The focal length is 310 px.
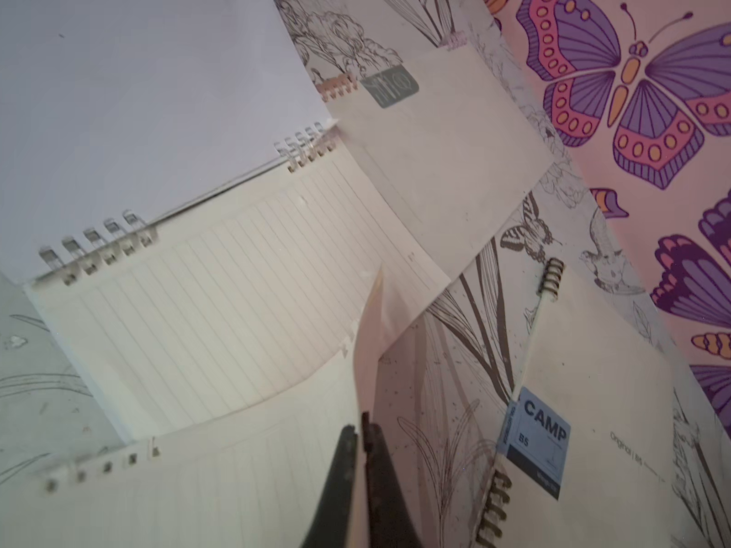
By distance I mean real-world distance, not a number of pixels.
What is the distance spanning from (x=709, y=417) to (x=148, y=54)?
0.65m

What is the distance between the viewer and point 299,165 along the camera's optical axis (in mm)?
233

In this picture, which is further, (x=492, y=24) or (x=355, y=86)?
(x=492, y=24)

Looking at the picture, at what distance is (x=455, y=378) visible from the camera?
23.7 cm

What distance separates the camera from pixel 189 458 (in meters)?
0.15

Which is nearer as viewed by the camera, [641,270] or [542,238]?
[542,238]

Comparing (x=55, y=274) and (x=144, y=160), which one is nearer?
(x=55, y=274)

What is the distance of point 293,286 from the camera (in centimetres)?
20.2

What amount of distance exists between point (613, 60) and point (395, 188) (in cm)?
34.9

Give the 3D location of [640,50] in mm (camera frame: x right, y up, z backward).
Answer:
(318, 242, -358)

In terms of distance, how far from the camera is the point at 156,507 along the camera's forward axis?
0.469ft

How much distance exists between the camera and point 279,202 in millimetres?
217

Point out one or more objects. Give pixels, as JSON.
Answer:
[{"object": "lined page", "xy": [237, 498]}]

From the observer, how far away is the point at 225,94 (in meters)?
0.23

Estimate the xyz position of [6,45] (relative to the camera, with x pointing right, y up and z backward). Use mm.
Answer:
(-213, 126, -175)

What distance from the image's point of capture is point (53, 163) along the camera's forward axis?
0.17 metres

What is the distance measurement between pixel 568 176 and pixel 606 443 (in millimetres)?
286

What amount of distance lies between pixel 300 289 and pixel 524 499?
217mm
